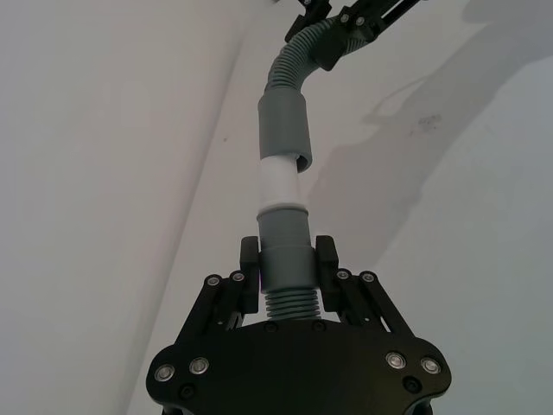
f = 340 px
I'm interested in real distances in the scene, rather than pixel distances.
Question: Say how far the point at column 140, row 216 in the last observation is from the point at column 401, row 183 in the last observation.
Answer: Approximately 12.8in.

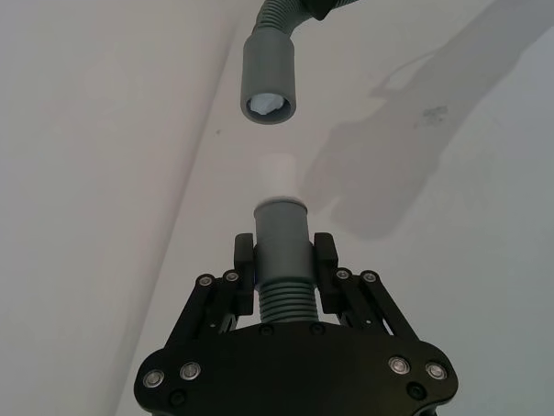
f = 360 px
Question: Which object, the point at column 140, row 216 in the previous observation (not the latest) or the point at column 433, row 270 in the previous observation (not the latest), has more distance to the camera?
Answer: The point at column 140, row 216 in the previous observation (not the latest).

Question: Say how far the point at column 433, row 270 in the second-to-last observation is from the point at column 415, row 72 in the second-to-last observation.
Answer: Approximately 10.2in.

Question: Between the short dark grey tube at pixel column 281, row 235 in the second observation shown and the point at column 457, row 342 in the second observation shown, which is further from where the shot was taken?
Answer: The point at column 457, row 342 in the second observation shown.

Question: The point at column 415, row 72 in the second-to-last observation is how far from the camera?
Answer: Approximately 15.2in.

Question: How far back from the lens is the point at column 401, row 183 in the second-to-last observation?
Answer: Approximately 11.5in.

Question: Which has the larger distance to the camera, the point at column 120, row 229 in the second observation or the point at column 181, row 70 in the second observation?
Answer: The point at column 181, row 70 in the second observation.

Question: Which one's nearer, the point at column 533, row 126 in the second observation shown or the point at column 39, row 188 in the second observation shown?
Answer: The point at column 533, row 126 in the second observation shown.

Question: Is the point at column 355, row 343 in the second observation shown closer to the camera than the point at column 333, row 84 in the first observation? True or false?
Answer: True.

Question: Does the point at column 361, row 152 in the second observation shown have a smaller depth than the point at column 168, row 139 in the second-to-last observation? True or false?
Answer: True.

